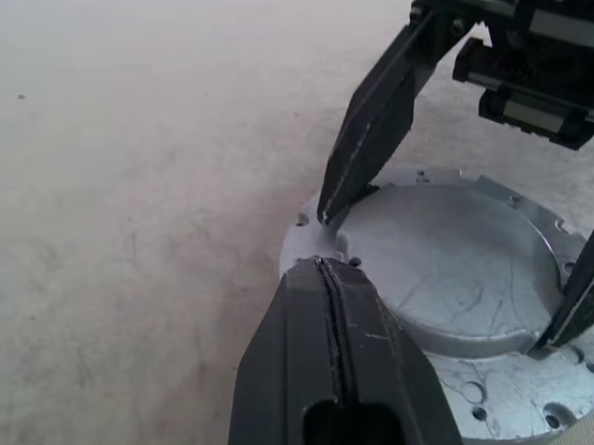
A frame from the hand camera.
Point (444, 313) nearer to the lens than point (130, 269)? Write 1 for yes and 0 for no.
1
Point (182, 241) nearer to the lens than point (216, 353)? Write 1 for yes and 0 for no.
0
Along the viewing direction, how far away is point (78, 216), in cm? Digits only.
17.5
Measure point (31, 212) to point (182, 241), straight line. Report lengths in cm. Digits only.
7.1
How long would a straight line from point (444, 313) to point (216, 353) be, in cm? Digits only.
6.9
How far away from the viewer does point (31, 212) sit, in cm? Digits only.
17.6
Report the point-to-point distance between point (78, 216) and point (130, 269). Report lengths in cm. Digits only.
4.1
